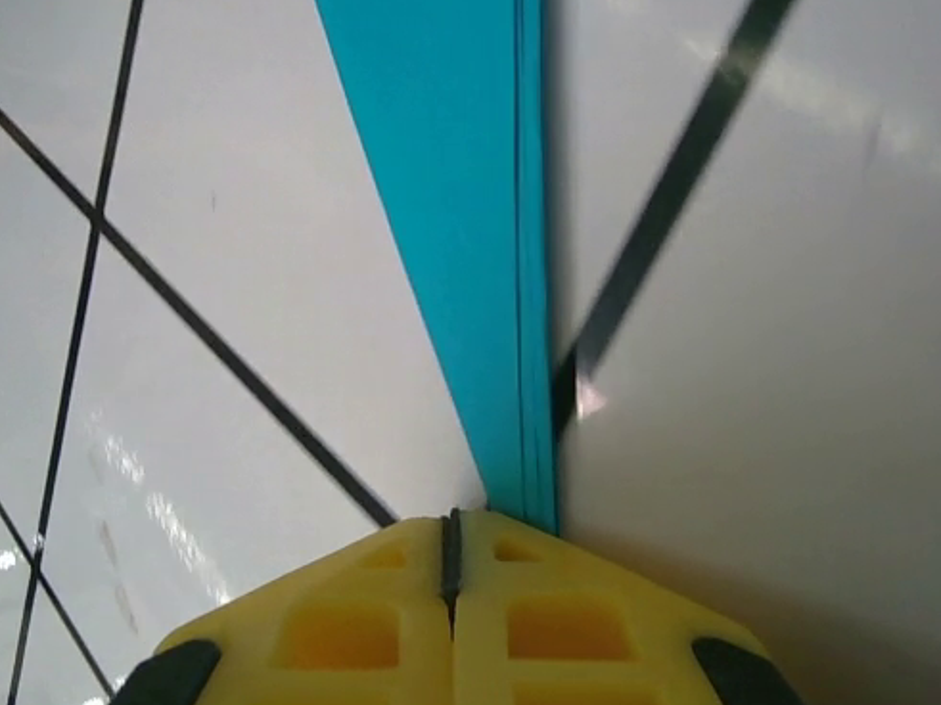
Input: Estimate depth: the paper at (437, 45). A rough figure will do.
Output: about 9cm
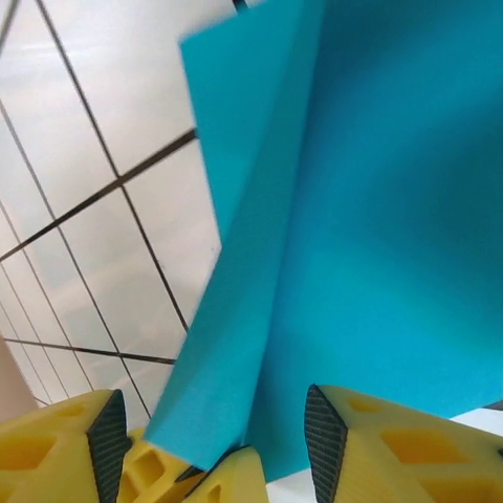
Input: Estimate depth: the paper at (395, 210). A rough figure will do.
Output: about 11cm
